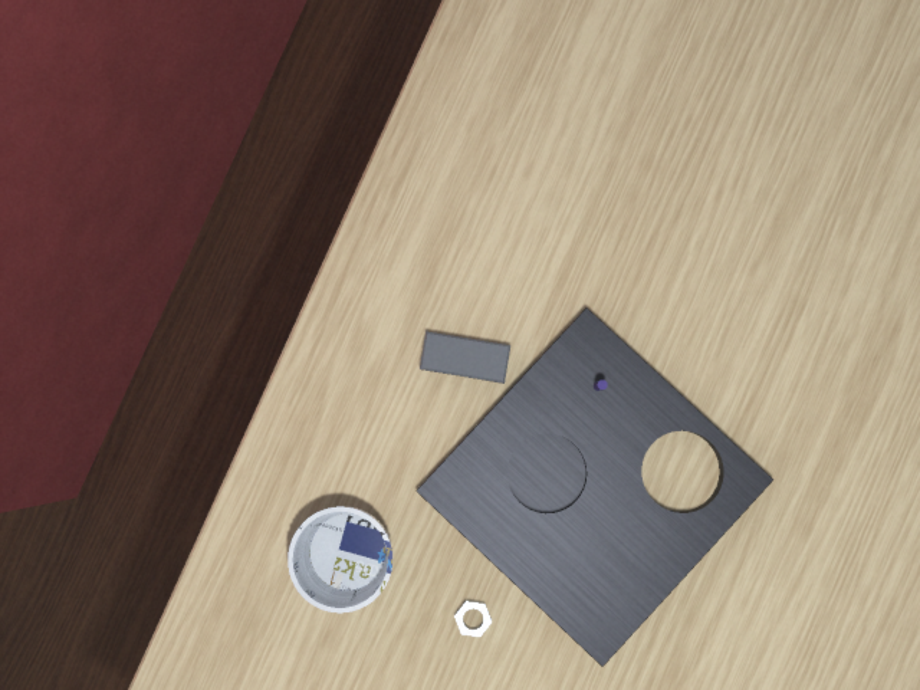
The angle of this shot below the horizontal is 86 degrees.
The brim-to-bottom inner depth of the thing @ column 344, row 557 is 1.5 inches.
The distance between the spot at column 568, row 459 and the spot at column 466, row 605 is 4.2 inches.
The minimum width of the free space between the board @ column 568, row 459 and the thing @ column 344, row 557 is 1.1 inches.
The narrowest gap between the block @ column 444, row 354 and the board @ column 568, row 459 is 0.2 inches.
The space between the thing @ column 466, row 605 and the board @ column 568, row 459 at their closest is 0.8 inches.
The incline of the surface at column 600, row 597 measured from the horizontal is 0 degrees.
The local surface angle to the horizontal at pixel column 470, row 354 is 0 degrees.
